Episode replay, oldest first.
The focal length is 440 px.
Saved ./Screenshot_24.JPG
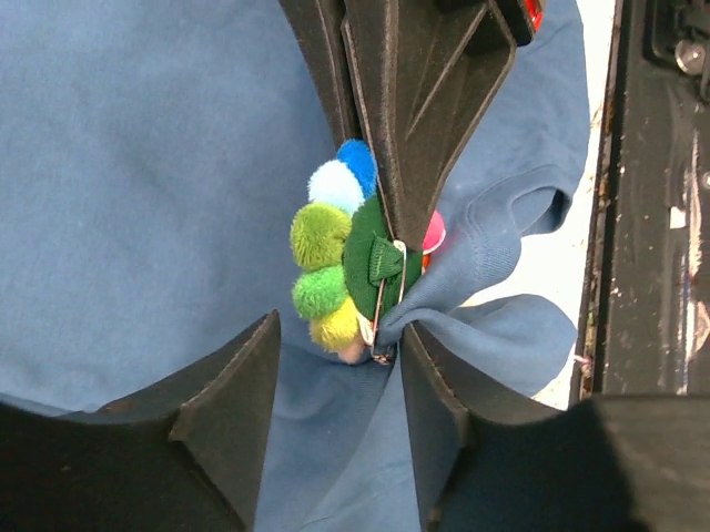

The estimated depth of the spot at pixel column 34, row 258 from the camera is 19.4 cm.
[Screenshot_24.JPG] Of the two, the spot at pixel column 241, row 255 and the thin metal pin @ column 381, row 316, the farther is the spot at pixel column 241, row 255.
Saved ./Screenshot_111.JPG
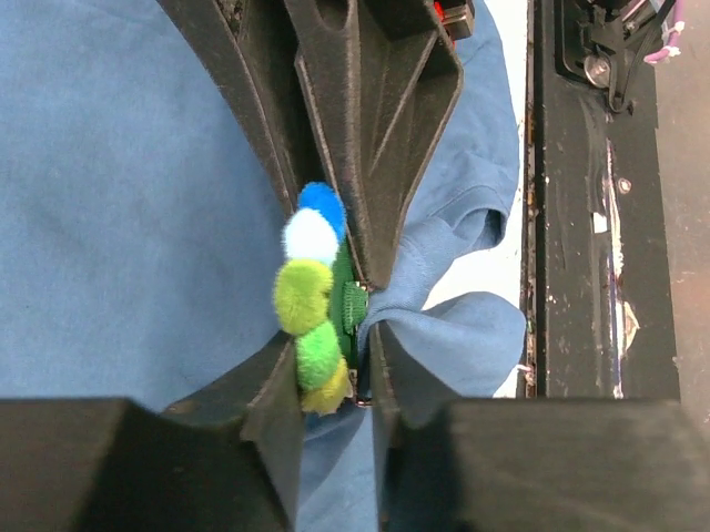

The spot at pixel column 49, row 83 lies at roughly 19.9 cm from the camera.
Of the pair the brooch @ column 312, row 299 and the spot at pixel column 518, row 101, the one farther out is the spot at pixel column 518, row 101.
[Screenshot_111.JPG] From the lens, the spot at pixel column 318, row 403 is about 11.9 cm away.
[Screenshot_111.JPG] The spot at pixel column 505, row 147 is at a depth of 28.5 cm.
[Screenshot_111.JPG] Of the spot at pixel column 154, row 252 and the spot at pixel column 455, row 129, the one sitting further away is the spot at pixel column 455, row 129.
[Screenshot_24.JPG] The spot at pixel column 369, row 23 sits 11.7 cm from the camera.
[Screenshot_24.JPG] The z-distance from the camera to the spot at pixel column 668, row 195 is 31.1 cm.
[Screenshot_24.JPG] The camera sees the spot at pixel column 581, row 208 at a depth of 28.8 cm.
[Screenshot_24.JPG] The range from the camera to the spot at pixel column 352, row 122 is 13.6 cm.
